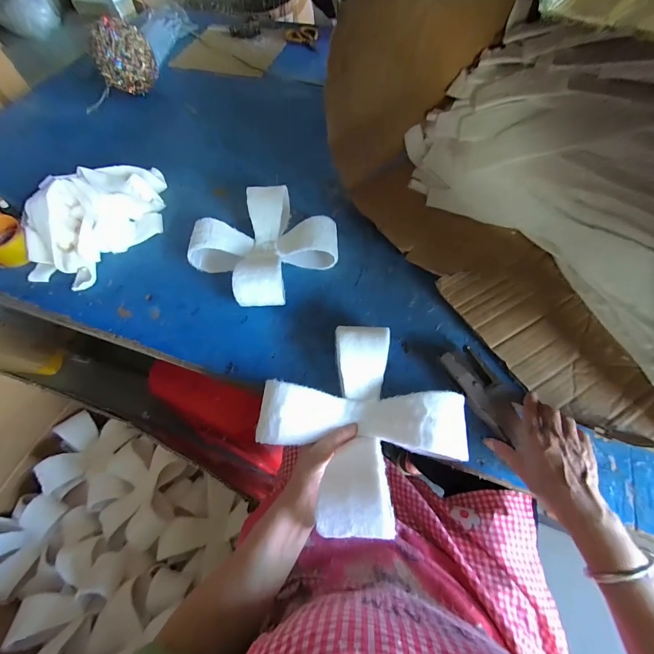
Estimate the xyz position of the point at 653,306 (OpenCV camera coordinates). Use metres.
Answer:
(0.484, -0.031, 0.445)

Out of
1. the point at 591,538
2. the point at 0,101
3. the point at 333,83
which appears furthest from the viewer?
the point at 0,101

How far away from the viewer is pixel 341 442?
0.39 meters

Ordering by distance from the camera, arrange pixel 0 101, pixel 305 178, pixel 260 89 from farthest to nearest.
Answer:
1. pixel 0 101
2. pixel 260 89
3. pixel 305 178

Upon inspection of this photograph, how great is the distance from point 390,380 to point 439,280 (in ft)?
0.64

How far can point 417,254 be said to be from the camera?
0.54 m

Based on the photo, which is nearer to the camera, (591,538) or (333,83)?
(591,538)

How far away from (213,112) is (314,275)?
0.66m

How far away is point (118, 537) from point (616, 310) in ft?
3.60

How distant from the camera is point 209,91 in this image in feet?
2.96

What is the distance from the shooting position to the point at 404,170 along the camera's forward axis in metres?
0.64

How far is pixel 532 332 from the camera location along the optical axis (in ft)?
1.55

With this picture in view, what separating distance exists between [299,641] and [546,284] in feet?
1.90

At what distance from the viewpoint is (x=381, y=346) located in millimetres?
415

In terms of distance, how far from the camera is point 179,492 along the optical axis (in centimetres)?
78.0

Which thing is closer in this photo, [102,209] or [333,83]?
[333,83]

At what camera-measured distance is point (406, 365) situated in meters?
0.46

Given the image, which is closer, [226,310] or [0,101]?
[226,310]

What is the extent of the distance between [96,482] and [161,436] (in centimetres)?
27.4

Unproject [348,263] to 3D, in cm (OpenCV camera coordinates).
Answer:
(4.0, -11.8, 55.7)

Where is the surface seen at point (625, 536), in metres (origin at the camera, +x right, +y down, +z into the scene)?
(0.287, 0.202, 0.289)

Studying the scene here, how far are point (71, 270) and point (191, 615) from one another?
593 millimetres

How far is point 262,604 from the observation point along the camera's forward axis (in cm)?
31.1
